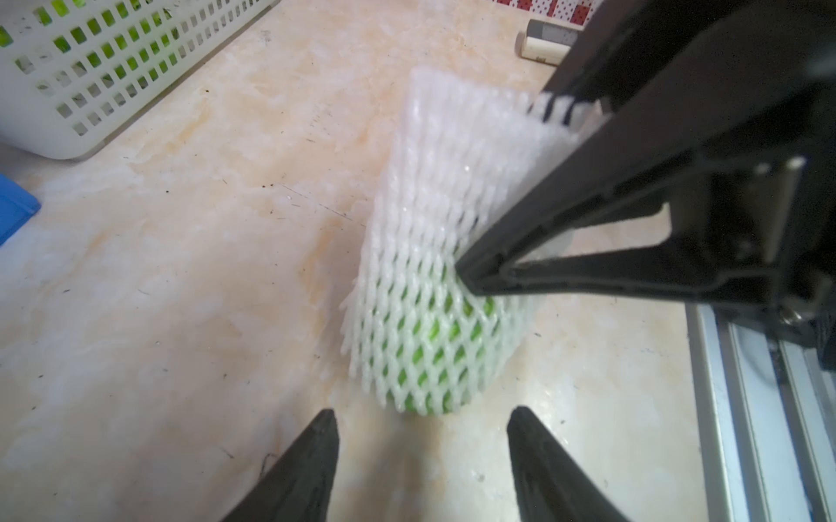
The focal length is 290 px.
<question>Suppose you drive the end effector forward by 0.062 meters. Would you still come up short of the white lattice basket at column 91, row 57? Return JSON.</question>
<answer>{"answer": true}</answer>
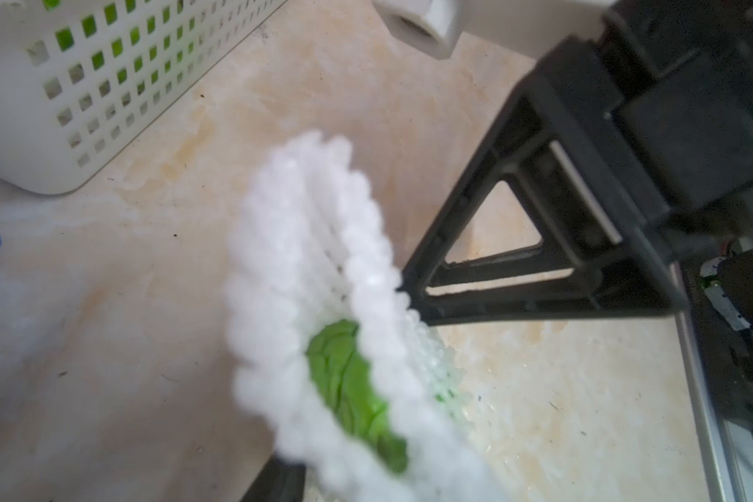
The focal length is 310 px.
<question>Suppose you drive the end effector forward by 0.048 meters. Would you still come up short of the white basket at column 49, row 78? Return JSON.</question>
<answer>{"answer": true}</answer>
